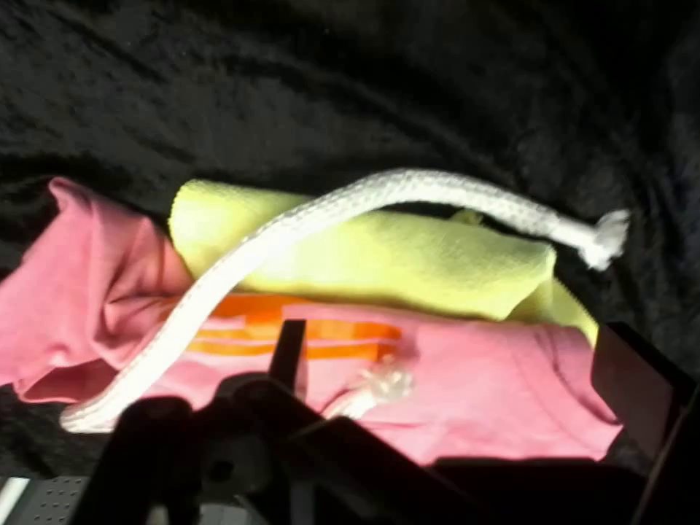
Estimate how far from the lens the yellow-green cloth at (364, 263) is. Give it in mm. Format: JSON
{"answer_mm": 239}
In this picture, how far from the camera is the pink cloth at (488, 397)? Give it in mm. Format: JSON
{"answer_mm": 237}
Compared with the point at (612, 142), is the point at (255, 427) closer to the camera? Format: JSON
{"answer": true}
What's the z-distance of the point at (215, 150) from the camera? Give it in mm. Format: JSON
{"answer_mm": 240}
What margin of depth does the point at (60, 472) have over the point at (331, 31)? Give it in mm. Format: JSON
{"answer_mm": 314}
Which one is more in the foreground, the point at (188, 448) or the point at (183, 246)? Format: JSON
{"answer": "point at (188, 448)"}
